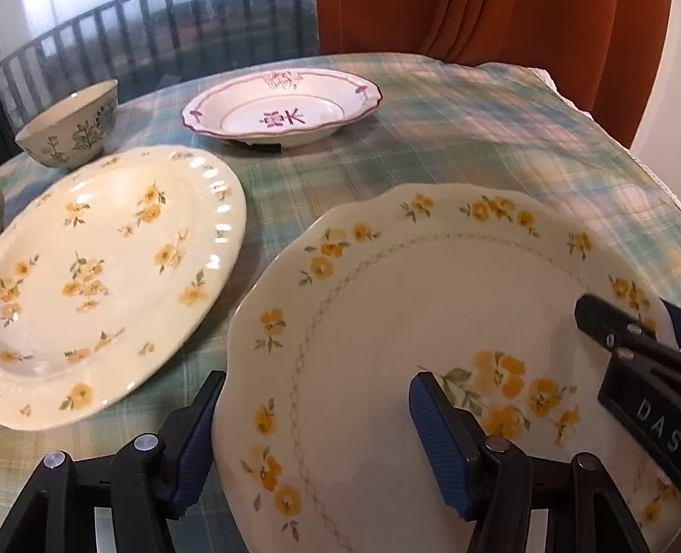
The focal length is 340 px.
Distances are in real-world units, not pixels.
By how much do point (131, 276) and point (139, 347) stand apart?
73 mm

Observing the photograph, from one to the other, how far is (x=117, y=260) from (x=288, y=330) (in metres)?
0.126

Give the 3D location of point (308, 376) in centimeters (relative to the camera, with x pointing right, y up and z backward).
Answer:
(-1.2, -3.7, -12.0)

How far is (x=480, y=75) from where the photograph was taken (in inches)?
16.79

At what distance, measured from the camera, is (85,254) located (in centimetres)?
17.2

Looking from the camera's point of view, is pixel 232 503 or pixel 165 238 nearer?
pixel 232 503

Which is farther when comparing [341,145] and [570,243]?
[341,145]

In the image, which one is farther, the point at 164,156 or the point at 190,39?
the point at 190,39

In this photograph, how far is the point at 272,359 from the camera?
11.4cm

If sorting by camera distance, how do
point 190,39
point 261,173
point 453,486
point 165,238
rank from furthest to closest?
1. point 190,39
2. point 261,173
3. point 165,238
4. point 453,486

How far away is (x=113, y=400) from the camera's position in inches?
3.68

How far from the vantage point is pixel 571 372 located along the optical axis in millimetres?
123

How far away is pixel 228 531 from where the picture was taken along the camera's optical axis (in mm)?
93

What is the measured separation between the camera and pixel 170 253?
0.544ft

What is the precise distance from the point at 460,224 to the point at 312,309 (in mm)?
87

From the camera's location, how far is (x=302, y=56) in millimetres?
556

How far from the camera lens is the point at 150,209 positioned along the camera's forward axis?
18.9cm

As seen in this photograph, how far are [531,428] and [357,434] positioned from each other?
0.237 ft

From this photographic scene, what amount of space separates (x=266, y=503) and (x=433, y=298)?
0.108 m

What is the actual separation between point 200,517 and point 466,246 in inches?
6.66

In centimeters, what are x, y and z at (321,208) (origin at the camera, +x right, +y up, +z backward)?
(-1.1, 4.2, -20.5)

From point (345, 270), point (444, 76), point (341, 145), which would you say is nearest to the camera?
point (345, 270)

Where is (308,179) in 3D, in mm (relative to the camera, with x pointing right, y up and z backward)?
(-22, 67, -226)
